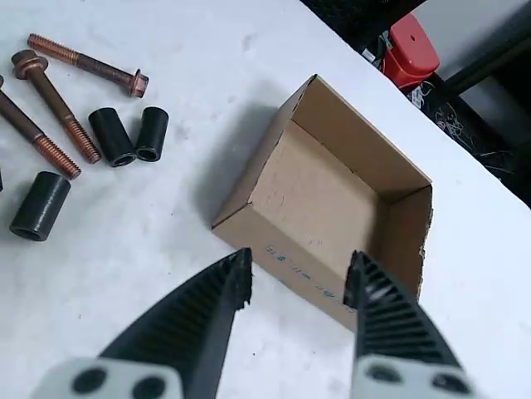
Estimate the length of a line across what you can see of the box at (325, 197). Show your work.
True size: about 14.5 cm
Edge pixels: (258, 149), (422, 268)
Apparent size = sqrt((422 - 258)^2 + (268 - 149)^2) = 203 px
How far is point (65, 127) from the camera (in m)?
0.221
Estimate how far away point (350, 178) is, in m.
0.332
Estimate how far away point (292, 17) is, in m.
0.389
